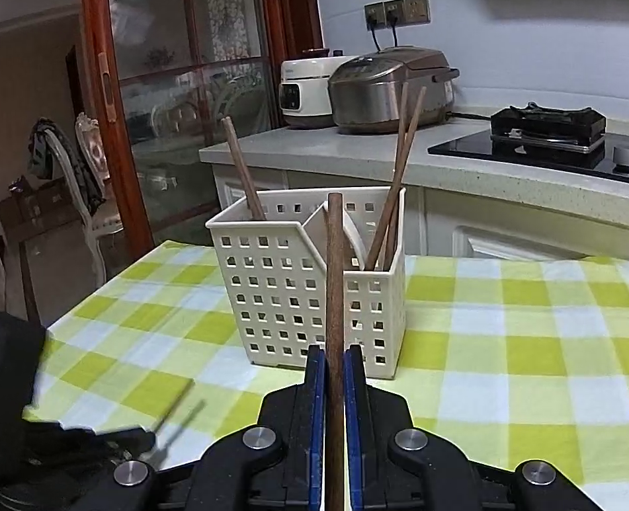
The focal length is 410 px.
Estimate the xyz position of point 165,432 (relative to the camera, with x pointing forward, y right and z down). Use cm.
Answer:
(31.0, -12.9, 15.0)

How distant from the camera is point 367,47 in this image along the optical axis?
51.43 inches

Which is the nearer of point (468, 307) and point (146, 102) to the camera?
point (468, 307)

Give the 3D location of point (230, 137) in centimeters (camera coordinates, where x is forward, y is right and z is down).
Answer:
(38.3, -8.3, -11.5)

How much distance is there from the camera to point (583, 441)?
0.231 m

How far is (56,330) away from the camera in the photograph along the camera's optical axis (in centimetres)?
49.1

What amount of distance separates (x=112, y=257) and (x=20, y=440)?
2483 mm

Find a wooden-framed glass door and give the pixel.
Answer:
(172, 54)

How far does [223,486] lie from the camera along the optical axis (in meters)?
0.065

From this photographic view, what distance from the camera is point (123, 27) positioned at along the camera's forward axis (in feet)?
3.467

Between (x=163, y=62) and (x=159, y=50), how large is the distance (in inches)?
1.79

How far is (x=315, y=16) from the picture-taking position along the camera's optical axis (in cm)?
139.2

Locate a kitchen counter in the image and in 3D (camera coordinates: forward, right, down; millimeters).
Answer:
[528,180], at (505, 296, -106)

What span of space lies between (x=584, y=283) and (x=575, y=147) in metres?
0.336

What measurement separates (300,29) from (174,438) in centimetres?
152.9

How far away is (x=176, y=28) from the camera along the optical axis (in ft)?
3.912

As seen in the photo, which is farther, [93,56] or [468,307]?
[93,56]

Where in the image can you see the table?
[561, 352]

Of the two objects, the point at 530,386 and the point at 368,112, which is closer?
the point at 530,386

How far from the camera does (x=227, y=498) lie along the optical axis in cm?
6.2
